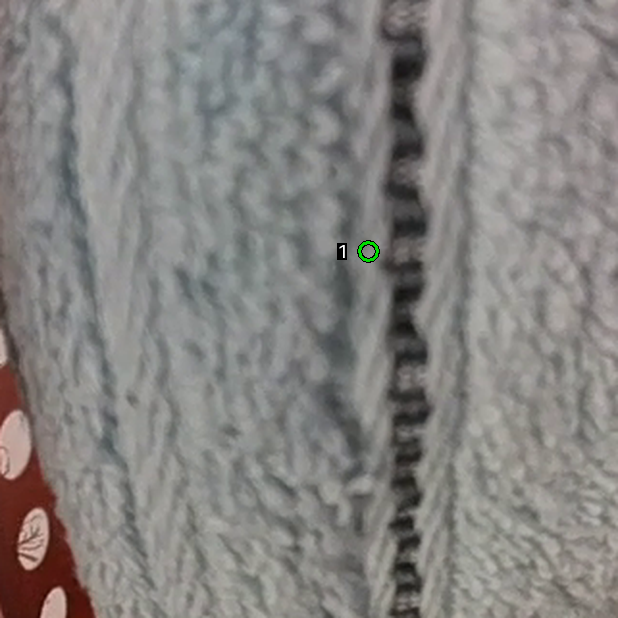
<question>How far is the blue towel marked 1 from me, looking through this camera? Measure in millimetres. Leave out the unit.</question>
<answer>46</answer>
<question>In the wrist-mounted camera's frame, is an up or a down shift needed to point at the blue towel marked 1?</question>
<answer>up</answer>
